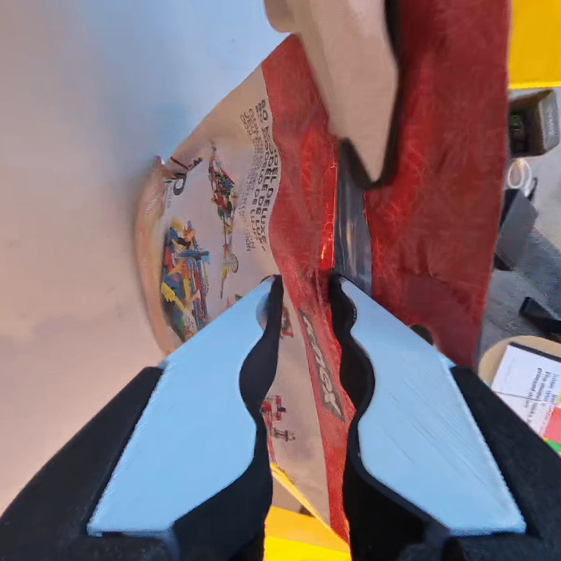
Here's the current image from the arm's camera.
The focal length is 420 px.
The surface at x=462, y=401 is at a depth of 8.1 cm.
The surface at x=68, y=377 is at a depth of 37.7 cm.
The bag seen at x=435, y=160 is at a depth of 10.4 cm.
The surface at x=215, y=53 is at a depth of 40.7 cm.
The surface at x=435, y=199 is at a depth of 10.6 cm.
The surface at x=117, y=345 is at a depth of 39.3 cm.
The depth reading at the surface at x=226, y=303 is 24.9 cm.
